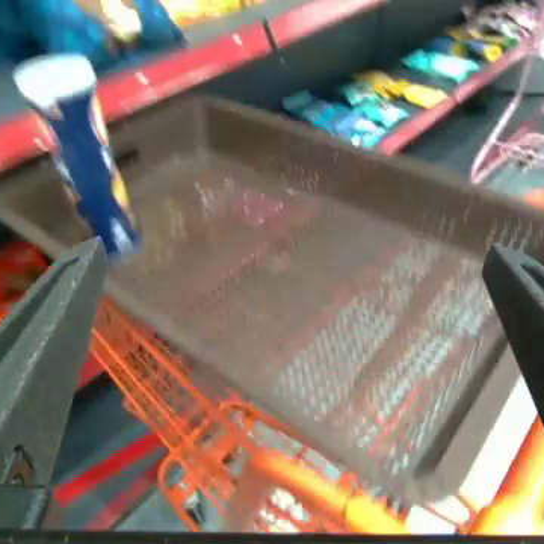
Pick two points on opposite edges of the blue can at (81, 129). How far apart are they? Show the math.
True size ≈ 19.4 cm
Endpoints: (44, 56), (137, 241)
Size in the image = √((137 − 44)² + (241 − 56)²) = 207 px
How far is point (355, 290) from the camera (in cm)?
49.9
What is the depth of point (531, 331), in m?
0.104
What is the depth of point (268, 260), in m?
0.533
